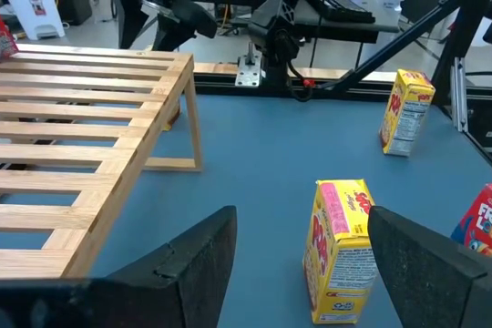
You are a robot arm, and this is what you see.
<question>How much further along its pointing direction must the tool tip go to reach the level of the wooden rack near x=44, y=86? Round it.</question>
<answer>17 centimetres.</answer>
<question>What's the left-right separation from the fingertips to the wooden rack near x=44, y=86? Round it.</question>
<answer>22 centimetres to the left.</answer>
